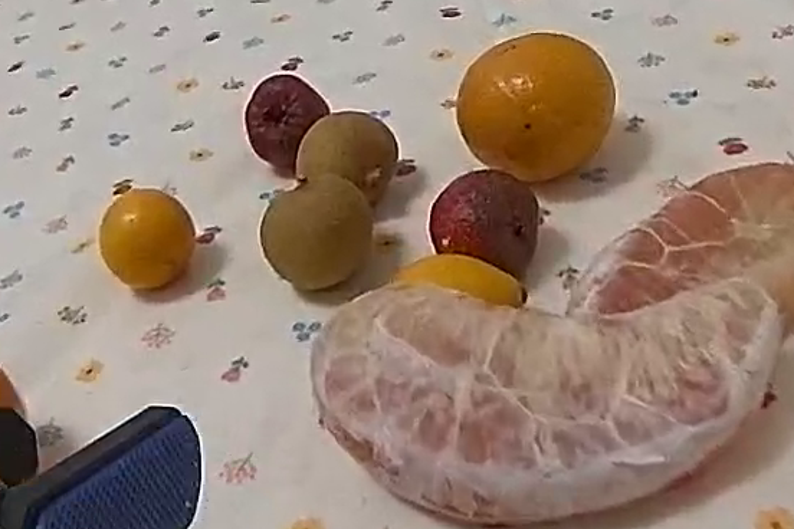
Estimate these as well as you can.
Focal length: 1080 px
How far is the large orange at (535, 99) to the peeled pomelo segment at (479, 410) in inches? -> roughly 3.7 inches
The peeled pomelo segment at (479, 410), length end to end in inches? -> roughly 3.3 inches
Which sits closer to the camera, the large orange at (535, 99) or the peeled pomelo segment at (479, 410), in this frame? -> the peeled pomelo segment
